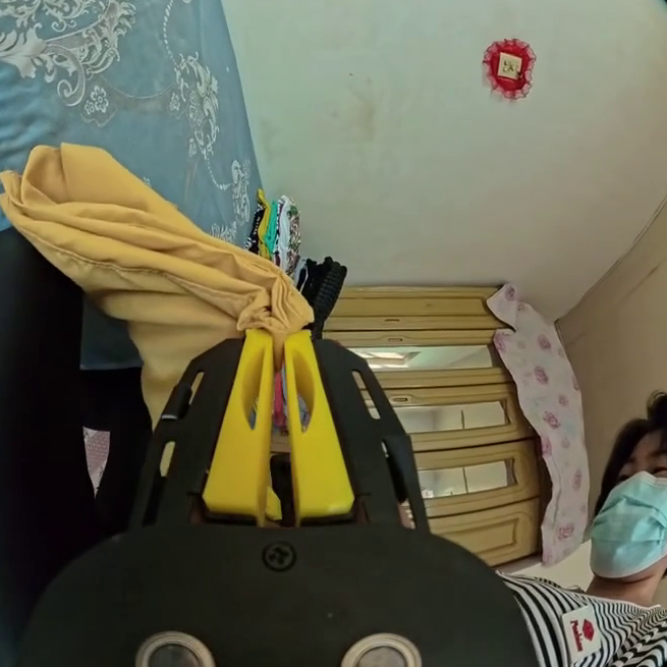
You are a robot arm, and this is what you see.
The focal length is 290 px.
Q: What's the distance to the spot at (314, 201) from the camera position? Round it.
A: Close to 166cm.
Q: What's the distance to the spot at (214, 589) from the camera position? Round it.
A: Close to 4cm.
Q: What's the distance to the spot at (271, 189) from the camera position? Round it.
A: Close to 155cm.
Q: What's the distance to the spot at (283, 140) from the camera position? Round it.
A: Close to 128cm.
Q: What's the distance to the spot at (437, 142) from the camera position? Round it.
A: Close to 133cm.
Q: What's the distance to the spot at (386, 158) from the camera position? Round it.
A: Close to 143cm.
